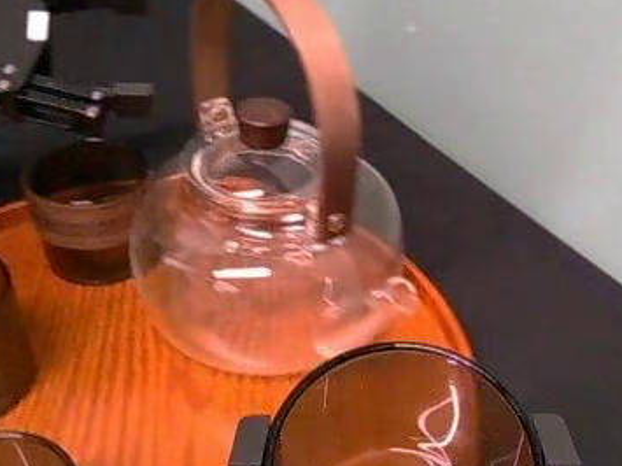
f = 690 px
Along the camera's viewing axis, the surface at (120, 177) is 422 millimeters out.
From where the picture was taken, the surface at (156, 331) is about 377 millimeters away.
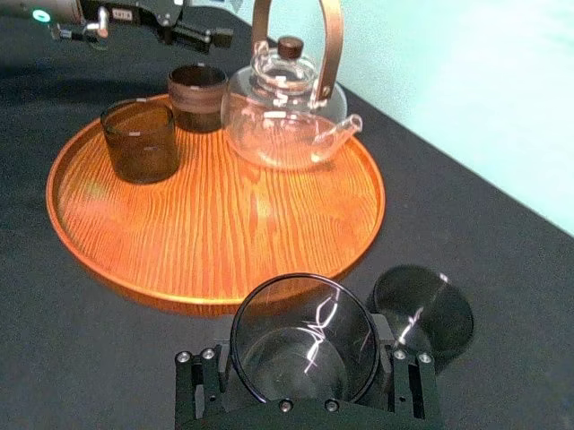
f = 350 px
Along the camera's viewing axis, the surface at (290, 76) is 350 millimeters out.
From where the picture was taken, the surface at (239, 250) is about 305 millimeters away.
